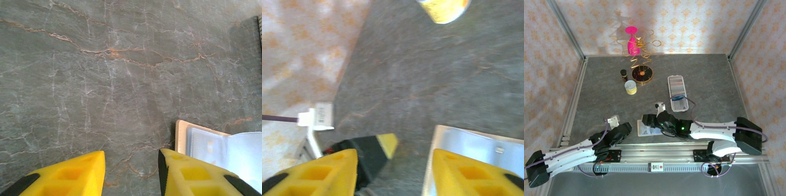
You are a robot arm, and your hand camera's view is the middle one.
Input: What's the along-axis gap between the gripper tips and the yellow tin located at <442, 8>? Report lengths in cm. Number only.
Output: 24.4
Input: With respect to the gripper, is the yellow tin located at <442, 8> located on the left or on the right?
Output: right
